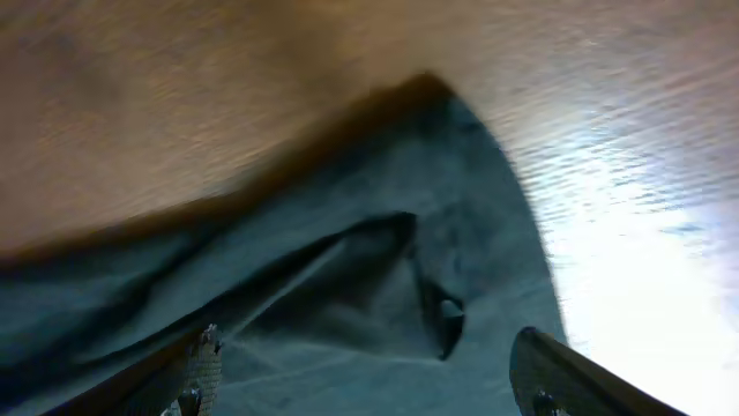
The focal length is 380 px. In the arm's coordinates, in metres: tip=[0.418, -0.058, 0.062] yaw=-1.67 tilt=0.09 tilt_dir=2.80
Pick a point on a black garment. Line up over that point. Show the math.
Black garment: at (383, 260)
Spot straight below the gripper: (370, 209)
Offset right in the image ≈ 0.006 m
Offset up in the image ≈ -0.024 m
Image right, in the arm's axes = (cos(yaw), sin(yaw)) = (cos(-1.67), sin(-1.67)) = (-0.099, -0.995)
Image up, in the arm's axes = (-sin(yaw), cos(yaw)) = (0.995, -0.099)
Move = offset right × image right + offset up × image up = 0.006 × (-0.099, -0.995) + (-0.024) × (0.995, -0.099) = (-0.024, -0.004) m
New position = tip + move = (0.418, -0.058) + (-0.024, -0.004) = (0.394, -0.062) m
Length of the move = √((-0.024)² + (-0.004)²) = 0.024 m
Lined up to begin with (within 0.02 m)? 0.024 ≥ 0.02, so no
